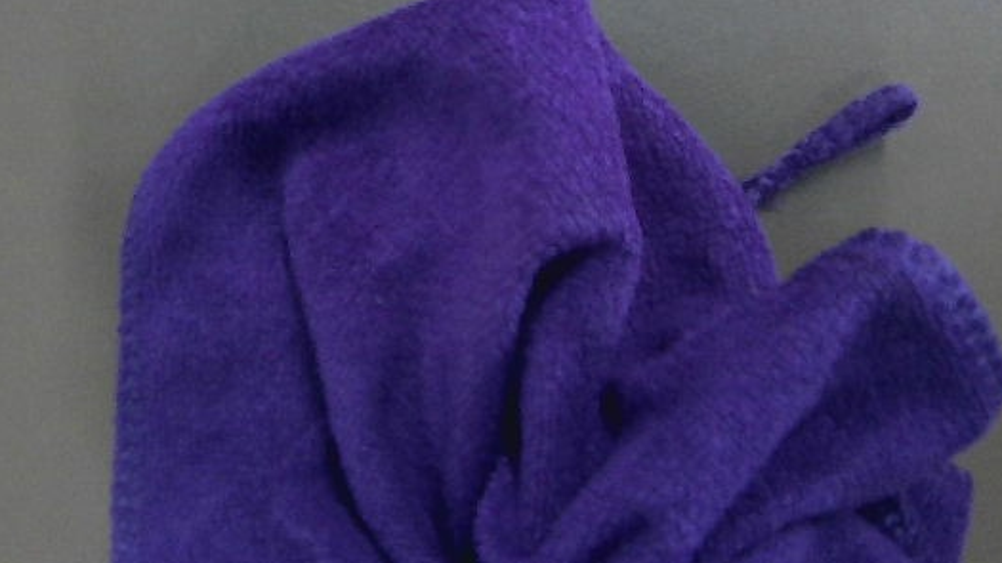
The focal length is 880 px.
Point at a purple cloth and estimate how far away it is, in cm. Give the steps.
Pixel: (476, 369)
Opposite edges: (121, 302), (976, 302)
Apparent span = 976 - 121 = 855 px
True span ~ 13.1 cm
Depth = focal length * true span / apparent span = 880 * 13.1 / 855 = 13.5 cm
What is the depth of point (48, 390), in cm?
16.2
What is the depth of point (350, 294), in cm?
13.9
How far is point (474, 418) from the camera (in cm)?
13.1
